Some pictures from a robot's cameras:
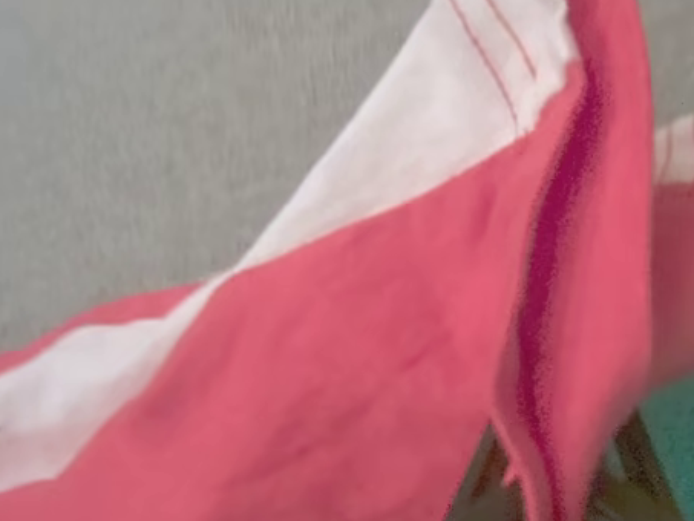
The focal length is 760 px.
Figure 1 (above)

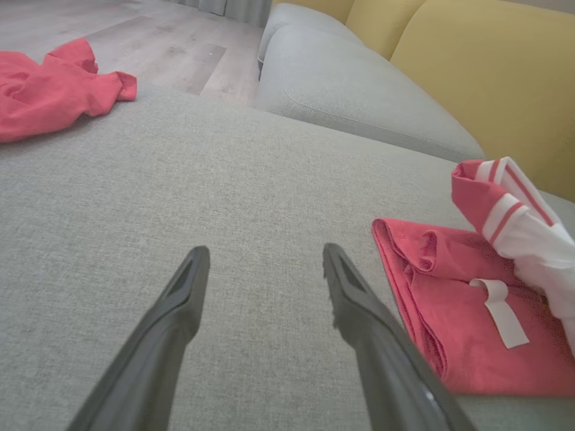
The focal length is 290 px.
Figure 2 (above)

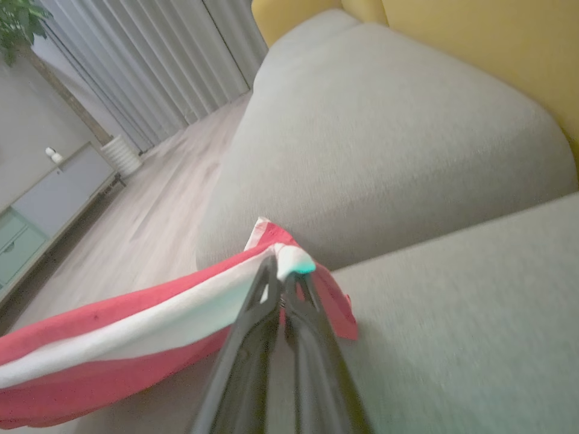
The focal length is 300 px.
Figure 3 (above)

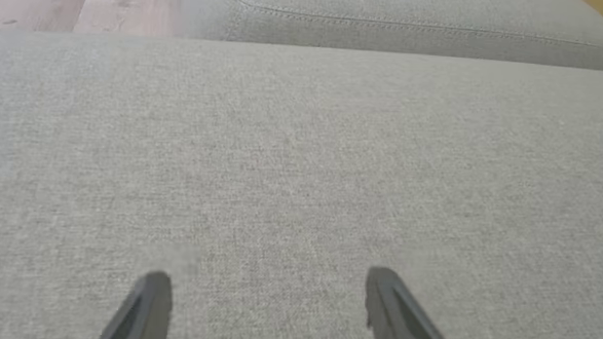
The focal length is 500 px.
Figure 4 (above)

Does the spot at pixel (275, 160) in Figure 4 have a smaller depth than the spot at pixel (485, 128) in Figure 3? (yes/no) Yes
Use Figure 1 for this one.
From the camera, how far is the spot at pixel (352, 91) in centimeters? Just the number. 18.9
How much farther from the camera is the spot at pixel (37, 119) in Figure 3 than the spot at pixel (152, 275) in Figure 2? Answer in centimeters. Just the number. 243.6
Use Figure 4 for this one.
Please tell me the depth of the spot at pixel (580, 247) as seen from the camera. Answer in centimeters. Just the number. 21.9
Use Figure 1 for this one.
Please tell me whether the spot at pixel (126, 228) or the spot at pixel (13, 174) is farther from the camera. spot at pixel (13, 174)
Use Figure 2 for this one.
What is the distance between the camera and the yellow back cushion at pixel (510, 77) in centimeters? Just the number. 82.1
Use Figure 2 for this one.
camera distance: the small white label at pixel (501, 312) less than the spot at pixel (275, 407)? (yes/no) No
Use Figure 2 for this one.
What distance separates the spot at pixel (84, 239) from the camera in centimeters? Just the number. 17.8
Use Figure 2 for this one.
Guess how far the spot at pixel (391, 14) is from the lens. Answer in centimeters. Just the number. 164.3
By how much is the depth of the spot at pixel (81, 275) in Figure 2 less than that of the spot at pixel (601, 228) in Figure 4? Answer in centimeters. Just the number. 7.0
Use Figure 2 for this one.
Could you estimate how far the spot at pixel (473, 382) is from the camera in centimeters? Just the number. 18.1
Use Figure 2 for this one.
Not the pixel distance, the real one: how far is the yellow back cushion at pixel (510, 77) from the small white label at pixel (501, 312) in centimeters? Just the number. 86.0
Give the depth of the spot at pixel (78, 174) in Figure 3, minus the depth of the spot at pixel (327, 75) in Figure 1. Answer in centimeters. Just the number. 225.5
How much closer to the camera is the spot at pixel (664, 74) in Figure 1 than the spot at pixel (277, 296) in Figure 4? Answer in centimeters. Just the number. 2.8
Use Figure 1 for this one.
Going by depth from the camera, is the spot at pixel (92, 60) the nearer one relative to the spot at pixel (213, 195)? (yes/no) No
